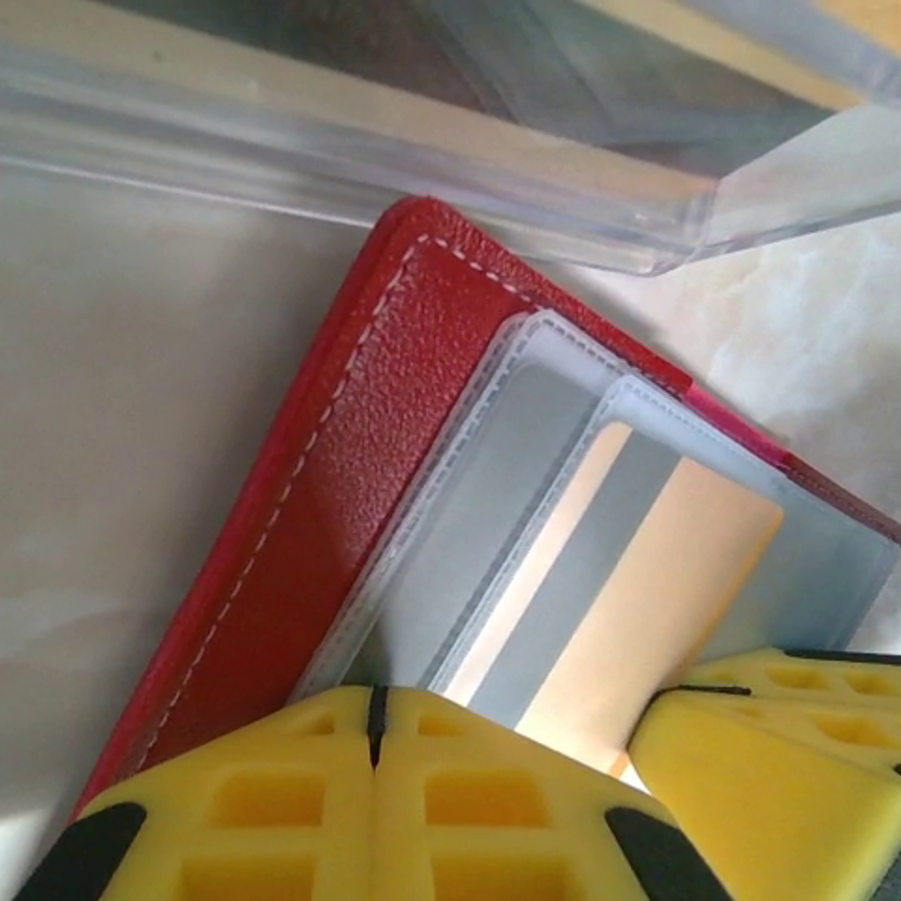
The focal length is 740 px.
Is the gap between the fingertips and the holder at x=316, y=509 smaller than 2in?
yep
